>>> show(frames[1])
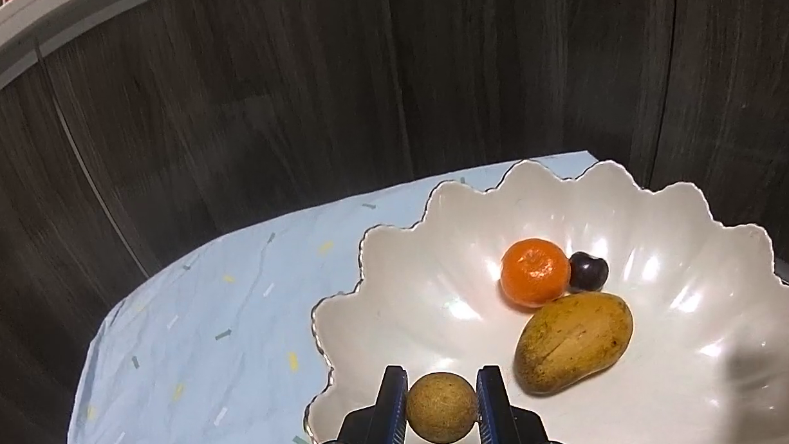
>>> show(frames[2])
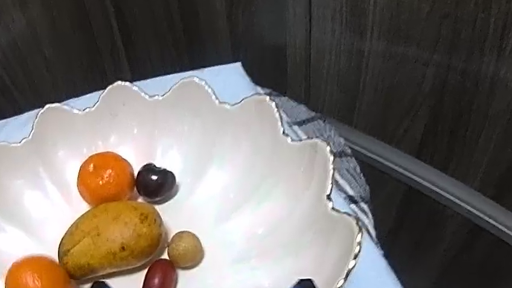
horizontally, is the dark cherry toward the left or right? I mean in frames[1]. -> Right
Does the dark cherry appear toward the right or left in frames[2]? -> Left
